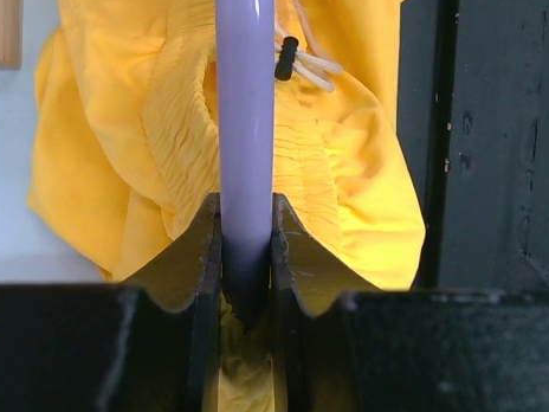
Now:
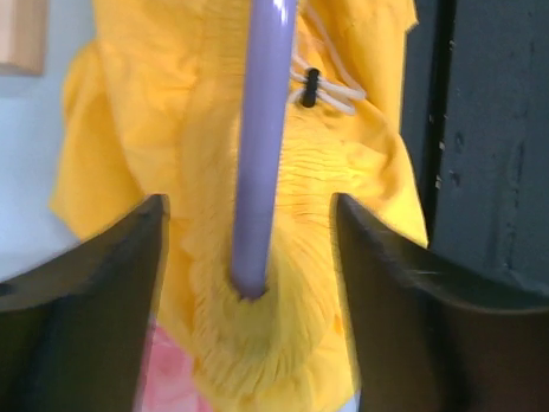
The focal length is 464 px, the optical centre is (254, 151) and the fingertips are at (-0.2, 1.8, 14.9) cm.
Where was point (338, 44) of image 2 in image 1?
[326, 10]
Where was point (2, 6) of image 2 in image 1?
out of view
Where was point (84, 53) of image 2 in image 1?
[52, 35]
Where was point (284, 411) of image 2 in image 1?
out of view
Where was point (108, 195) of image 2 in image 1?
[84, 187]
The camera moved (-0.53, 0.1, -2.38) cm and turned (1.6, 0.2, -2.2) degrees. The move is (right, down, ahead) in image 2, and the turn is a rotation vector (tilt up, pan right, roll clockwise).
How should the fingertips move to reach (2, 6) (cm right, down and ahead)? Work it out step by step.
Same point in image 1: out of view, so can't triangulate
Depth by eye: about 30.4 cm
Right of the camera: about -16.7 cm
Down from the camera: about -9.6 cm
Offset = (right, down, depth) - fingertips = (-16.7, -9.6, 30.4) - (-0.2, 1.8, 14.9) = (-16.5, -11.4, 15.5) cm
Between the fingers? no
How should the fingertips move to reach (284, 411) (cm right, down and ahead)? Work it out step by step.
Same point in image 1: out of view, so can't triangulate
Depth by eye: about 17.7 cm
Right of the camera = (x - centre x) * depth / focal length = (284 - 254) * 17.7 / 464 = 1.1 cm
Down from the camera = (y - centre y) * depth / focal length = (411 - 151) * 17.7 / 464 = 9.9 cm
Offset = (right, down, depth) - fingertips = (1.1, 9.9, 17.7) - (-0.2, 1.8, 14.9) = (1.3, 8.1, 2.8) cm
Between the fingers? no
